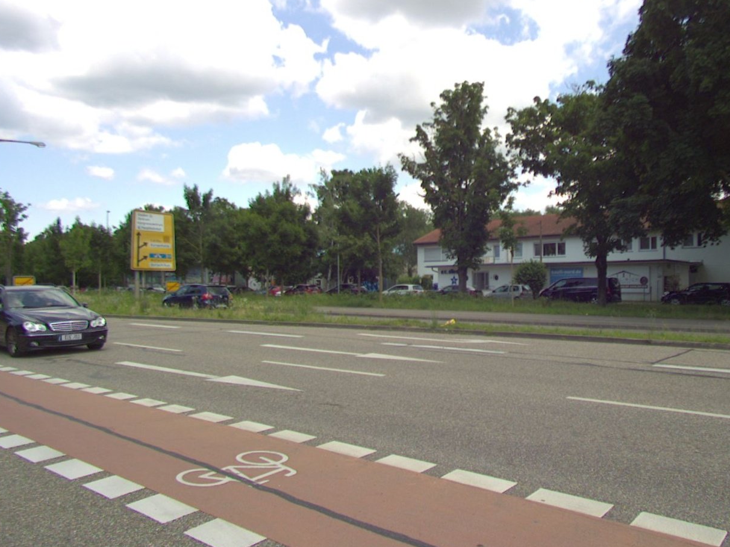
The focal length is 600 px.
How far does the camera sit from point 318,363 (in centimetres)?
1089

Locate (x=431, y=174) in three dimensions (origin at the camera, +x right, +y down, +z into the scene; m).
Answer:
(4.63, -6.57, 40.88)

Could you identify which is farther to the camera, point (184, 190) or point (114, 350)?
point (184, 190)

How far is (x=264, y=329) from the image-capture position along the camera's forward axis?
62.1ft

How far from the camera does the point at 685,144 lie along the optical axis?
61.6 ft

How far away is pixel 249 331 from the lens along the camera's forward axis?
18.2 m

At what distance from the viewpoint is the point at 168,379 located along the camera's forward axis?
951 centimetres

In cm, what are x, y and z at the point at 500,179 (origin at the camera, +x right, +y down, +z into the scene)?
(822, -558, 3573)

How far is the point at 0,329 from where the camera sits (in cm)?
1330

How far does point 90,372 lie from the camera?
34.9 ft

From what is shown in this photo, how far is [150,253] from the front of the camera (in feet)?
151

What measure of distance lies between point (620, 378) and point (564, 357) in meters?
2.48

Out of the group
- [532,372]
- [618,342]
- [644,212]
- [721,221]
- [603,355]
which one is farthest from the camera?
[644,212]

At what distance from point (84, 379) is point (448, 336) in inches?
332

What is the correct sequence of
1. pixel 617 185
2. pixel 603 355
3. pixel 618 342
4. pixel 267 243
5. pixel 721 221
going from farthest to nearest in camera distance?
1. pixel 267 243
2. pixel 617 185
3. pixel 721 221
4. pixel 618 342
5. pixel 603 355

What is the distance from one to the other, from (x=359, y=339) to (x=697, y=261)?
44033mm

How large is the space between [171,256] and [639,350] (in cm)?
4066

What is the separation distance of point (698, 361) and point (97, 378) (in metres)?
9.85

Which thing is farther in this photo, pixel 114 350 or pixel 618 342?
pixel 114 350

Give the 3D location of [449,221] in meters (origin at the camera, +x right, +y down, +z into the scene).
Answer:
(5.73, -3.43, 40.09)

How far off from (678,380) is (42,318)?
12490 millimetres

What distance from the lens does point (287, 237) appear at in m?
41.6

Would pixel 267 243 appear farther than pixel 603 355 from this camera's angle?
Yes
